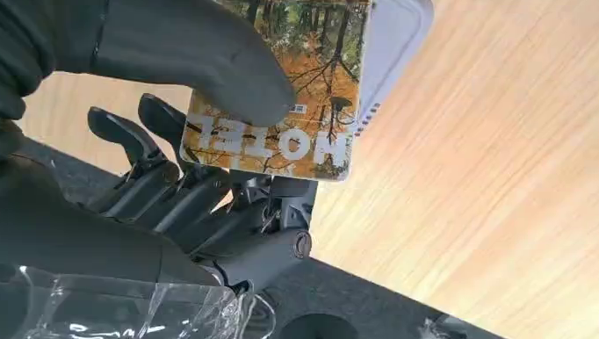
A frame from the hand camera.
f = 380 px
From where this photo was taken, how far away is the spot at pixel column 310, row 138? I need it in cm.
13.1 cm.
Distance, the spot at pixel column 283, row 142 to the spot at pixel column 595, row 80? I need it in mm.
roughly 195 mm
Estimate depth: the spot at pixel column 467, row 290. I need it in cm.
Looks like 29.2 cm.
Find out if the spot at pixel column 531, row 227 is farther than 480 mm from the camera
No.
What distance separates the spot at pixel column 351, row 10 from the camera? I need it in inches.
5.2 in from the camera.
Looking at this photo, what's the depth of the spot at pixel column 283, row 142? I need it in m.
About 0.132 m from the camera.
